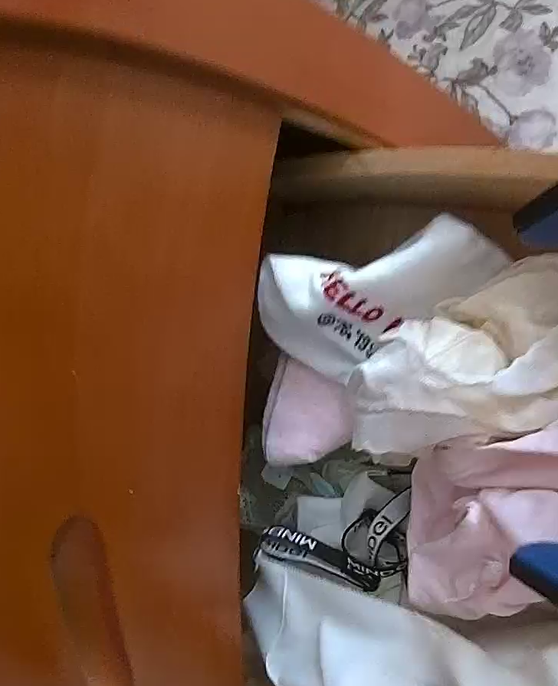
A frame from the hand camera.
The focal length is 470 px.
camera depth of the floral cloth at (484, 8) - 353 millimetres
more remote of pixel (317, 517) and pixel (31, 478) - pixel (317, 517)
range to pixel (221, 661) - 188 millimetres
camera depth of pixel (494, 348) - 156 millimetres
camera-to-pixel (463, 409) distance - 152 millimetres
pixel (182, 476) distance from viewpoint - 163 millimetres
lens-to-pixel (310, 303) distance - 195 millimetres
